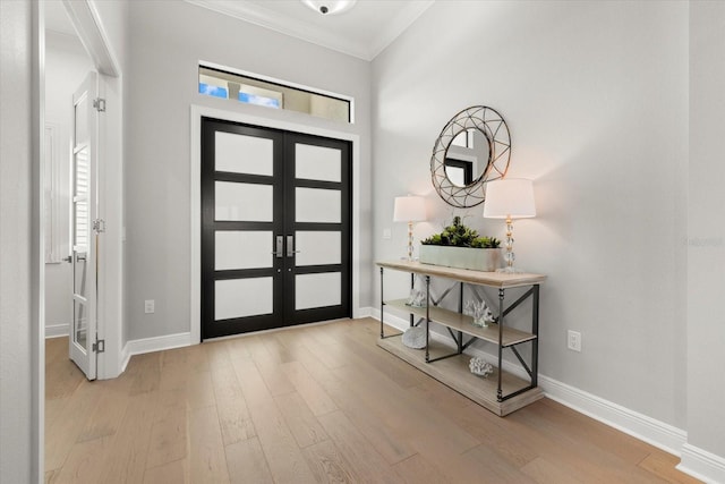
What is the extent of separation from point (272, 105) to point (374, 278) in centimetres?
232

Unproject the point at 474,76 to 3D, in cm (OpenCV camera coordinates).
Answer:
(93, -138, 274)

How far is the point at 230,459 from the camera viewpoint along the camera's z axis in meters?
1.58

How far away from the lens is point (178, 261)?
122 inches

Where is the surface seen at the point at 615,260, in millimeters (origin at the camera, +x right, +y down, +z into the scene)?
(1452, 104, 1877)

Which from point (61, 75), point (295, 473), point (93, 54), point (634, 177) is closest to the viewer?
point (295, 473)

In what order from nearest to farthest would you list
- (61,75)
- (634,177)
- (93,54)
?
(634,177) < (93,54) < (61,75)

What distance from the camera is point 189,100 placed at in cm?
312

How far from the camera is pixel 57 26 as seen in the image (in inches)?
132

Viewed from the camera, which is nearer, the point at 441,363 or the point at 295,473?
the point at 295,473

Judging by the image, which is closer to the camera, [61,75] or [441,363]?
[441,363]

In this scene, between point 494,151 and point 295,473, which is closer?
point 295,473

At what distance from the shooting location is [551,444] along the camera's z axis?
170 cm

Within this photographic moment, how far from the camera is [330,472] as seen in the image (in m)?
1.50

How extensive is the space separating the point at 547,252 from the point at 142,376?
3.06m

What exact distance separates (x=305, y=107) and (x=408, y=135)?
1256 mm

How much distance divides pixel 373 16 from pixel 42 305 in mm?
3804

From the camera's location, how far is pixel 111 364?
2.42 m

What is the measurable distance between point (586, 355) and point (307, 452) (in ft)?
5.67

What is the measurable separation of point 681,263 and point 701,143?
57cm

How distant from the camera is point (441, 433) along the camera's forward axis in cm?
179

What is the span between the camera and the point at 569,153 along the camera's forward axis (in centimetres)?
209

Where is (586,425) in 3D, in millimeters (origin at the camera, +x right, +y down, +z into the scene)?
(1282, 1052, 1875)
